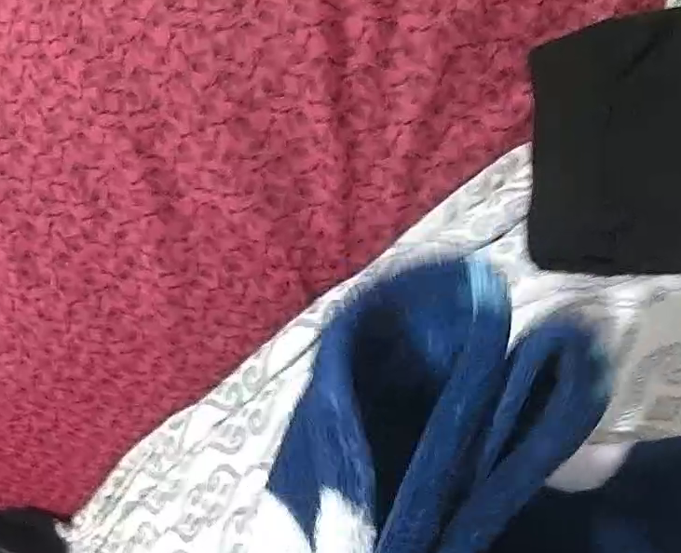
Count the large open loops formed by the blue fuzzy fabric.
Two loops

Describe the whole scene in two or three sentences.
A red patterned cloth fills the upper left, next to a white fabric with a grey swirling pattern. Blue fuzzy fabric with white patches lies bunched up on the white fabric, and a black cloth item sits at the upper right.

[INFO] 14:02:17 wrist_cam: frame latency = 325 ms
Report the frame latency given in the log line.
The frame latency is 325 ms.

In this image, which is closer: the point at (618,505) or the point at (654,120)?
The closer one is the point at (618,505).

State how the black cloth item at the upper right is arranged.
It is folded into a compact, roughly rectangular shape.

